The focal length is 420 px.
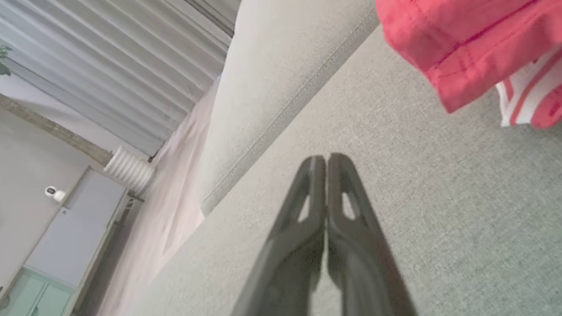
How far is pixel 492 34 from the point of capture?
0.502 ft

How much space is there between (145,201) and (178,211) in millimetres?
1120

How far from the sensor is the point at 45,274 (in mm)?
2467

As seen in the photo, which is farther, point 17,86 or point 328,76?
point 17,86

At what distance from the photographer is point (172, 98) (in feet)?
13.512

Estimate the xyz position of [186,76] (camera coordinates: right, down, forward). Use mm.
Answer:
(-888, -774, 4000)

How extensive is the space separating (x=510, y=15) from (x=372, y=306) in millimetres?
136

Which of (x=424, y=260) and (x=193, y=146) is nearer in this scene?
(x=424, y=260)

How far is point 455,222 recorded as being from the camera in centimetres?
18.9

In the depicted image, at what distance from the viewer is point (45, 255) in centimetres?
254.4

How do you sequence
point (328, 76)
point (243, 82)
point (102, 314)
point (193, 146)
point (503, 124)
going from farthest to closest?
1. point (193, 146)
2. point (102, 314)
3. point (243, 82)
4. point (328, 76)
5. point (503, 124)

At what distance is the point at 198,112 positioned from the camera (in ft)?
12.304

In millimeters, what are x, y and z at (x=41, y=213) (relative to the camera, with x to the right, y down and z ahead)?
(-1676, 390, 3099)

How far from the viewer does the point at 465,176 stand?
0.646ft

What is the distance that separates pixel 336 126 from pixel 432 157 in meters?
0.126

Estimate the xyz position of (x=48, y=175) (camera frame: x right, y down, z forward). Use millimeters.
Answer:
(-1779, 128, 3368)

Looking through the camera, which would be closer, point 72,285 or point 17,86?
point 72,285

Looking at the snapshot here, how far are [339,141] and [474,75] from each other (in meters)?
0.167

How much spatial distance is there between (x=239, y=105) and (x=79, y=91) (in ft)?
12.452

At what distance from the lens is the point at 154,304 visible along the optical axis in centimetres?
50.3

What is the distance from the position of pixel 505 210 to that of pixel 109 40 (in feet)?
13.616

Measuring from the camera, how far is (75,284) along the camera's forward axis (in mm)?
2544

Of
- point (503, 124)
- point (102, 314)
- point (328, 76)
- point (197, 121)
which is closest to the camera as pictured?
point (503, 124)
